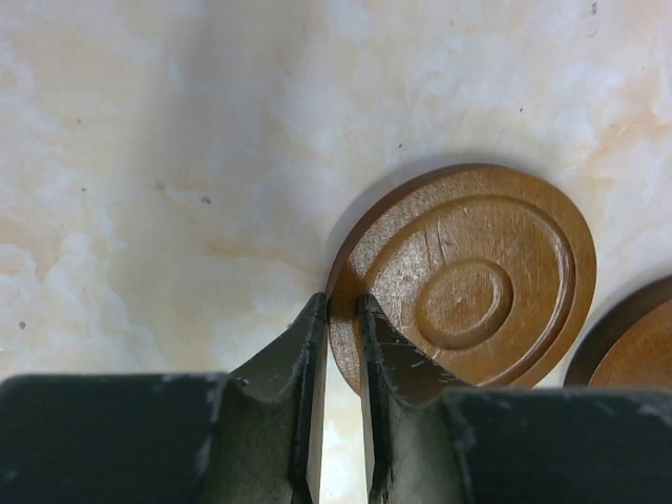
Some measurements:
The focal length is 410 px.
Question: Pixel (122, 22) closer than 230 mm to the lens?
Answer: yes

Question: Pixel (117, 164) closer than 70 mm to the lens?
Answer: no

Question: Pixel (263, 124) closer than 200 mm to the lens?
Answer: yes

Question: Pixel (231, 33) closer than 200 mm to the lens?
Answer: yes

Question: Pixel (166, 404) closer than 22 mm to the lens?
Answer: no

